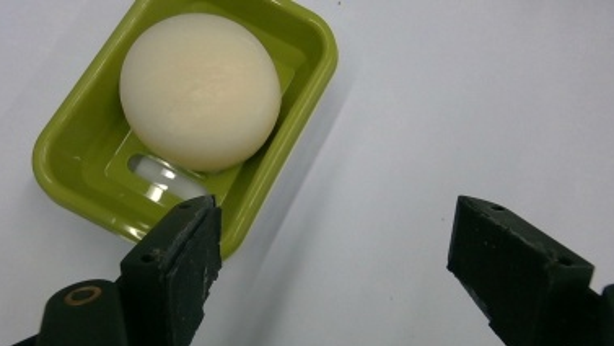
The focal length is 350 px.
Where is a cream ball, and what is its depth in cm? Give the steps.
Pixel: (199, 87)
Opposite edges: (164, 19), (236, 162)
Size in pixels = √((236 − 164)² + (162 − 19)²) = 160 px
True size ≈ 6.5 cm
Distance = focal length × true size ÷ size in pixels = 350 × 6.5 ÷ 160 = 14.2 cm
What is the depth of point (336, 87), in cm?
19.9
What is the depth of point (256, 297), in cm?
17.6
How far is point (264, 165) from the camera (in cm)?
15.0
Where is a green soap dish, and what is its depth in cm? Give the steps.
Pixel: (90, 152)
Opposite edges: (94, 58), (283, 161)
Size in pixels = √((283 − 94)² + (161 − 58)²) = 215 px
True size ≈ 9.2 cm
Distance = focal length × true size ÷ size in pixels = 350 × 9.2 ÷ 215 = 15.0 cm
